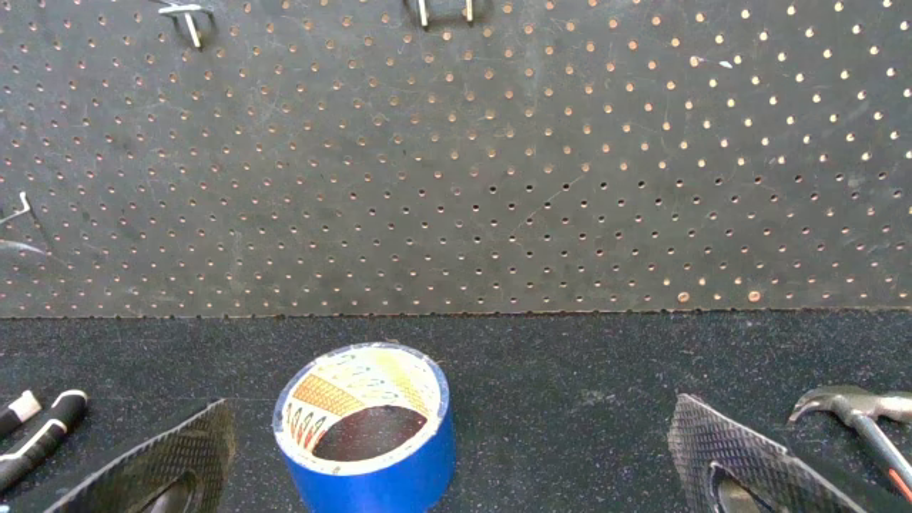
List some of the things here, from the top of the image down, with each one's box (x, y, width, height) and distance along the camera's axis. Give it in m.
blue tape roll: [272, 342, 183, 171], 0.218 m
hammer: [788, 386, 124, 117], 0.258 m
black marker: [0, 390, 87, 103], 0.306 m

